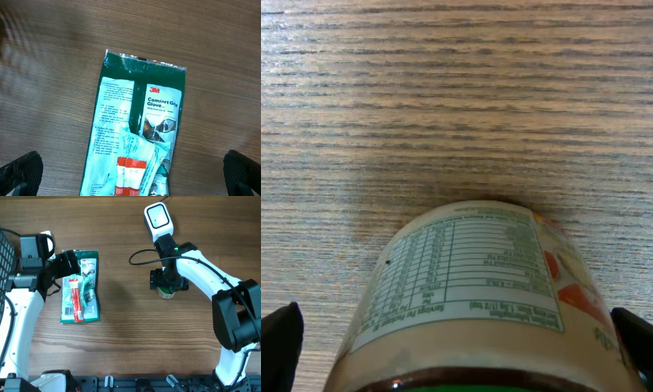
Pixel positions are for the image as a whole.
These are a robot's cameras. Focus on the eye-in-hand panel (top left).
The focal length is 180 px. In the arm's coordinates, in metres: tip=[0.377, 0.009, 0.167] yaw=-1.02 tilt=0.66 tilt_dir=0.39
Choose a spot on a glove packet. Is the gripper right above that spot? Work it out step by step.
Glove packet: at (139, 125)
Where the gripper would land: (120, 143)
Error right in the picture ≈ 0.027 m
Error up in the picture ≈ 0.027 m
Picture right, in the arm's axes = (cos(yaw), sin(yaw)) = (cos(-1.02), sin(-1.02)) = (0.523, -0.852)
Picture up, in the arm's axes = (-sin(yaw), cos(yaw)) = (0.852, 0.523)
Move = error right × picture right + error up × picture up = 0.027 × (0.523, -0.852) + 0.027 × (0.852, 0.523) = (0.037, -0.009) m
New position = tip + move = (0.377, 0.009) + (0.037, -0.009) = (0.414, 0.000) m
Length of the move = √(0.037² + (-0.009)²) = 0.038 m
Lined up (within 0.02 m)? 0.038 ≥ 0.02, so no
